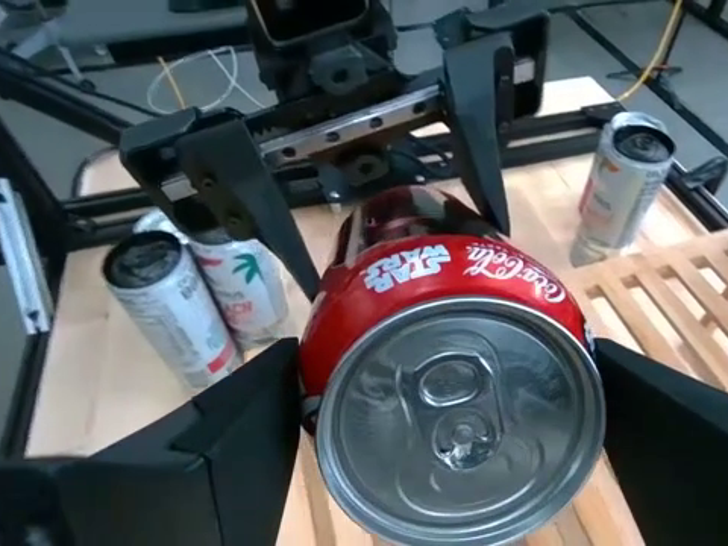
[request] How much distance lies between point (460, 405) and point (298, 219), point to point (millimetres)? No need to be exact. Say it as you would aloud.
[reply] five hundred twenty-six millimetres
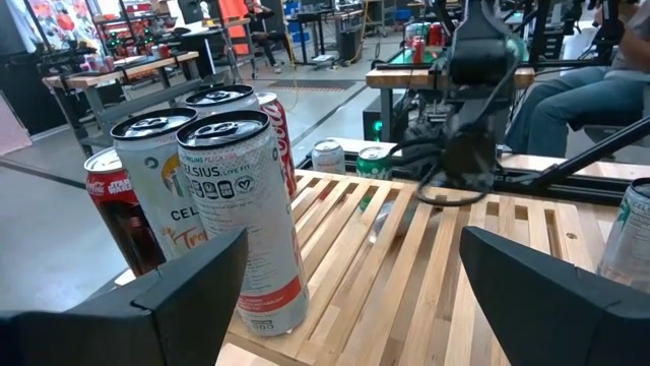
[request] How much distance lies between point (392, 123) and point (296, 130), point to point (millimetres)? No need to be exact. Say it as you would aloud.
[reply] one thousand five hundred nineteen millimetres
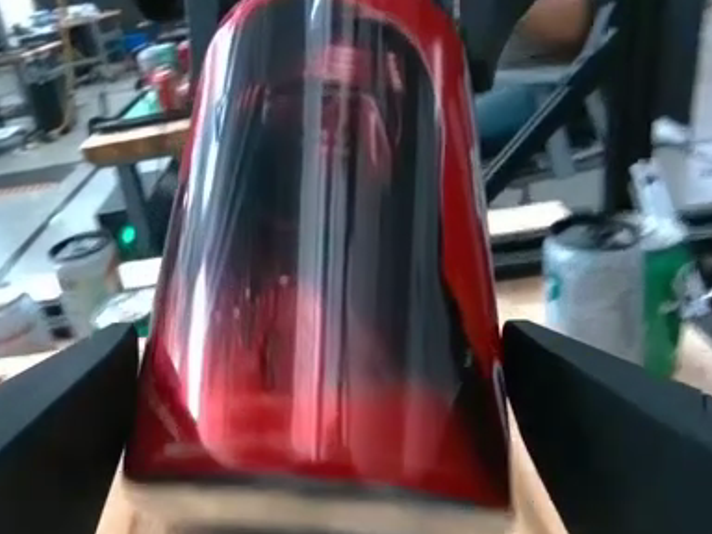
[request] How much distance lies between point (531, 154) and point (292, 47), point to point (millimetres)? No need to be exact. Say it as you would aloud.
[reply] five hundred seventy-nine millimetres
